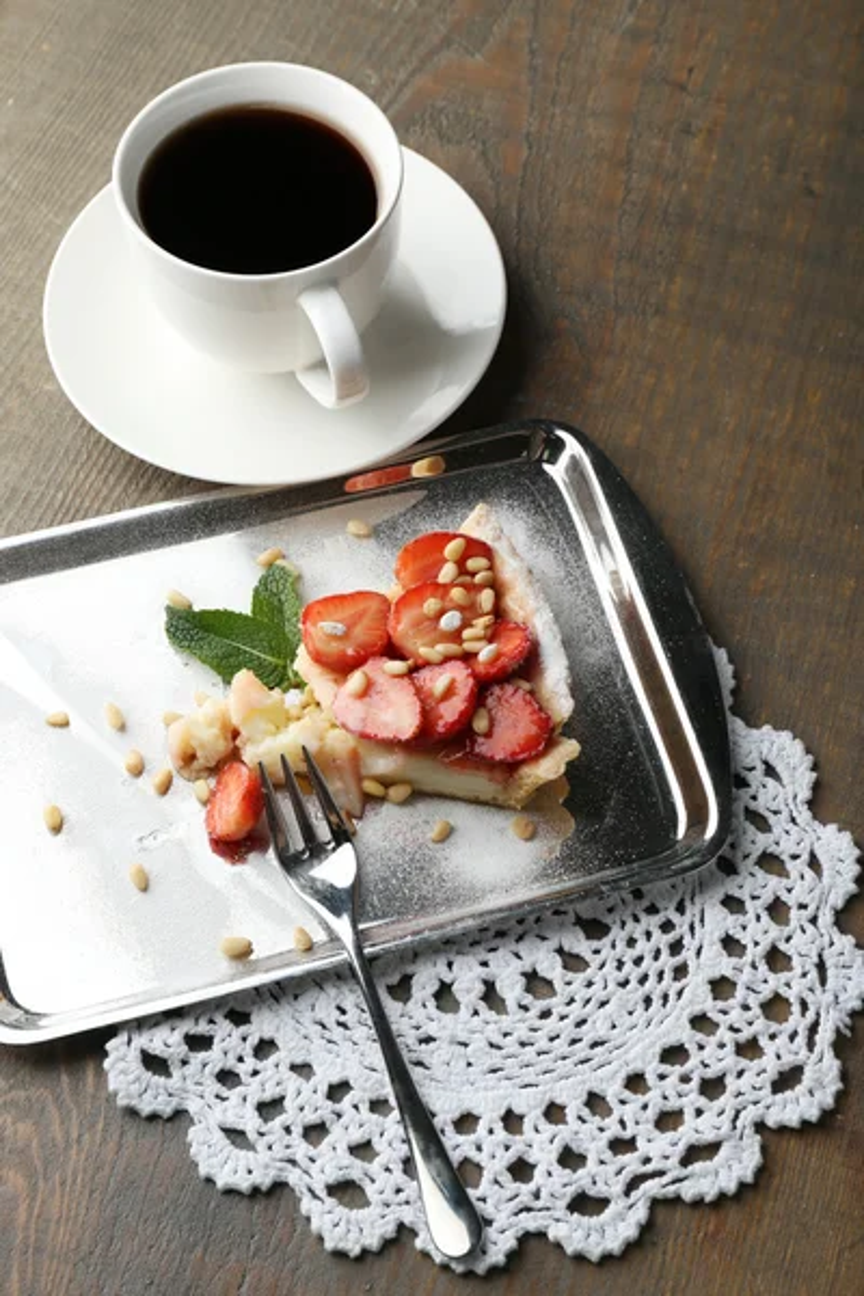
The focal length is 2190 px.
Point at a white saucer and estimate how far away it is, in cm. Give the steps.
Location: (273, 405)
Endpoints: (57, 379), (502, 322)
Apparent size = √((502 - 57)² + (379 - 322)²) = 449 px
Real size ≈ 14.2 cm
Depth = focal length × real size / apparent size = 2190 × 14.2 / 449 = 69.3 cm
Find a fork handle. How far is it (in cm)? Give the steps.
Location: (420, 1132)
Endpoints: (351, 925), (463, 1258)
Apparent size = √((463 - 351)² + (1258 - 925)²) = 351 px
Real size ≈ 9.5 cm
Depth = focal length × real size / apparent size = 2190 × 9.5 / 351 = 59.3 cm
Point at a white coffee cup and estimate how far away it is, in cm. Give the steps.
Location: (281, 301)
Endpoints: (234, 68), (325, 405)
Apparent size = √((325 - 234)² + (405 - 68)²) = 349 px
Real size ≈ 10.5 cm
Depth = focal length × real size / apparent size = 2190 × 10.5 / 349 = 65.9 cm
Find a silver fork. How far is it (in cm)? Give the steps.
Location: (338, 914)
Endpoints: (281, 759), (463, 1256)
Apparent size = √((463 - 281)² + (1256 - 759)²) = 529 px
Real size ≈ 14.6 cm
Depth = focal length × real size / apparent size = 2190 × 14.6 / 529 = 60.4 cm
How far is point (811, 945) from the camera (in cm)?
64.0
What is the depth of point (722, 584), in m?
0.703
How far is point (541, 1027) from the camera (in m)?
0.625
